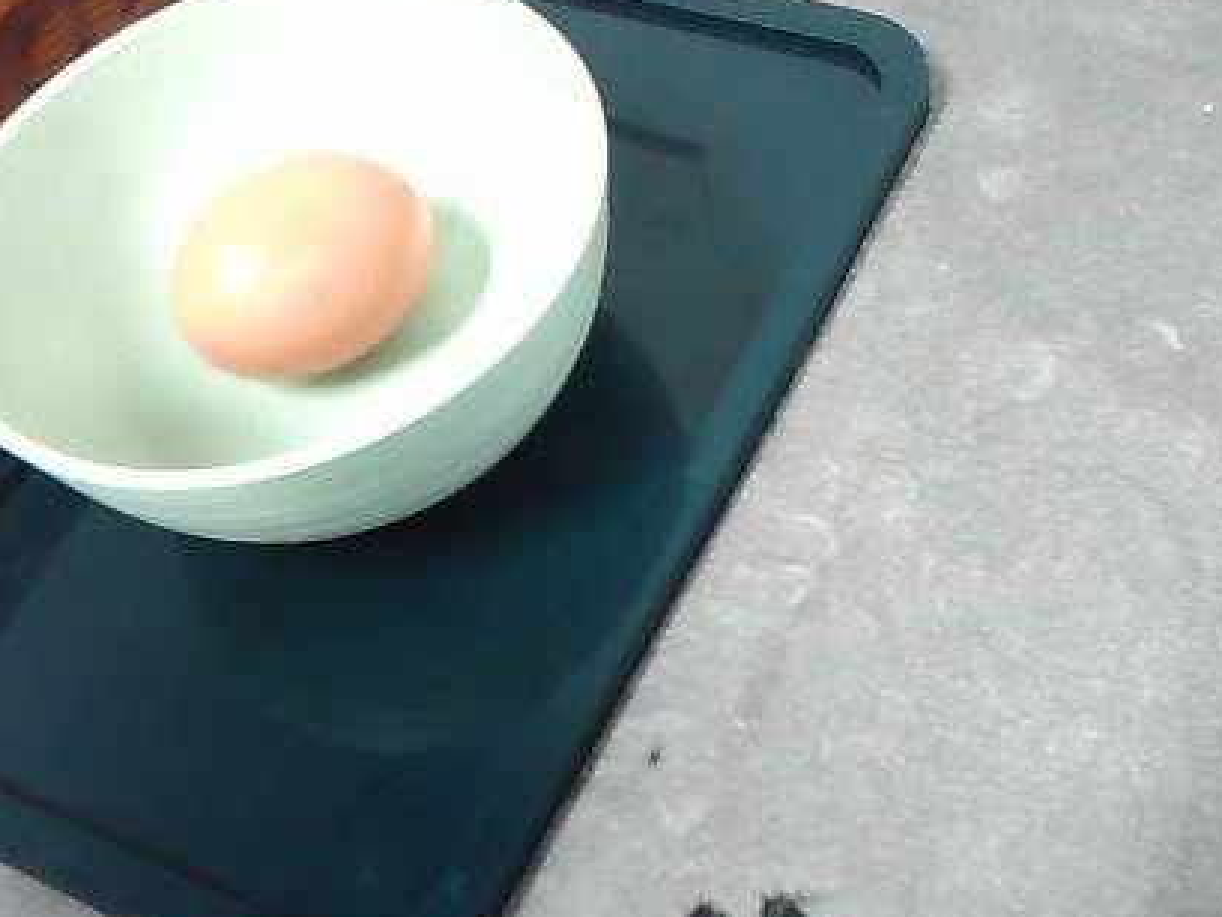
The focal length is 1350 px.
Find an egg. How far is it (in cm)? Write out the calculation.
Location: (300, 270)
Edge pixels: (174, 267), (428, 267)
Apparent span = 428 - 174 = 254 px
True span ≈ 5.3 cm
Depth = focal length * true span / apparent span = 1350 * 5.3 / 254 = 28.2 cm
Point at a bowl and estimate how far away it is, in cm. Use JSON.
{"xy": [425, 73], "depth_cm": 29.6}
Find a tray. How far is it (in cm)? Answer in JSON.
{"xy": [291, 760], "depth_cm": 27.0}
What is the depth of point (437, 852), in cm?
25.6
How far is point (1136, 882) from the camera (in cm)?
24.2
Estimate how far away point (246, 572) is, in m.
0.293
